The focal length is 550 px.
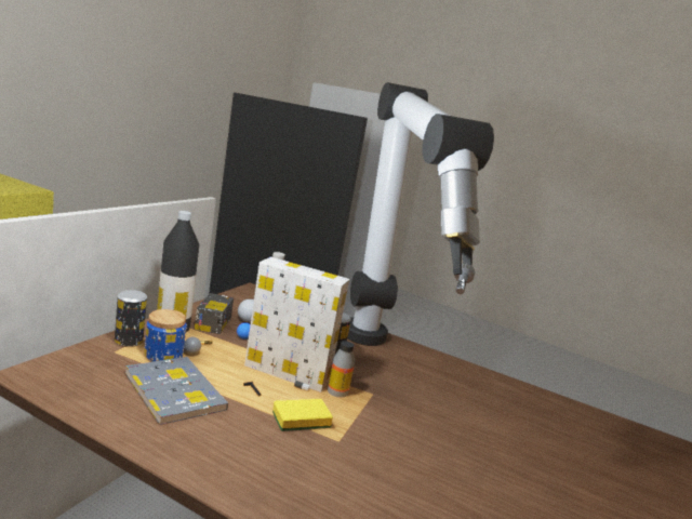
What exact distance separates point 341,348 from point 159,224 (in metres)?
0.78

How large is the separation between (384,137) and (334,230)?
138.4 centimetres

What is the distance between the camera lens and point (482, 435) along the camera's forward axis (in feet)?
4.01

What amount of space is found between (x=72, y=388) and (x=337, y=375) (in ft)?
1.81

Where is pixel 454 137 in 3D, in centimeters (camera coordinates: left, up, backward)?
(-20.9, 23.4, -107.4)

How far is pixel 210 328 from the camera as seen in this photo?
1.45 m

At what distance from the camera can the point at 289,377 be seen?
1282 mm

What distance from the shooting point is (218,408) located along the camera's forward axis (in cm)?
111.1

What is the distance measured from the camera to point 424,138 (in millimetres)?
1156

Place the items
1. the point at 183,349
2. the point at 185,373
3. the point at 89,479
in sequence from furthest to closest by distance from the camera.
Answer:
1. the point at 89,479
2. the point at 183,349
3. the point at 185,373

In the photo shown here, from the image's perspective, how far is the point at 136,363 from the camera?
1229 mm

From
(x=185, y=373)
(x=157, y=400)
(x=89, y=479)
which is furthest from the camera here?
(x=89, y=479)

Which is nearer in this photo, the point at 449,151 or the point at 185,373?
the point at 449,151

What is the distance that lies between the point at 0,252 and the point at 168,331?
0.43 metres

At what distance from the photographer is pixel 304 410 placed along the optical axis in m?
1.13

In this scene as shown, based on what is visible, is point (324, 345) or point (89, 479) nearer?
point (324, 345)

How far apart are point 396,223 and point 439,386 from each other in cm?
45.1

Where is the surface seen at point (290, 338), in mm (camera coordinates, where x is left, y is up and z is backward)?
(127, -181, -1260)

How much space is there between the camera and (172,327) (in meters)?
1.23

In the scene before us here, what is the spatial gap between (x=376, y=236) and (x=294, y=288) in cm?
38.1

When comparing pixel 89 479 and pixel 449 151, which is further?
pixel 89 479

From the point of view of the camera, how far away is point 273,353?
1282 mm

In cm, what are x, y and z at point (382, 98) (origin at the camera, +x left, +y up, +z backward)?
(-9.9, 44.0, -151.9)
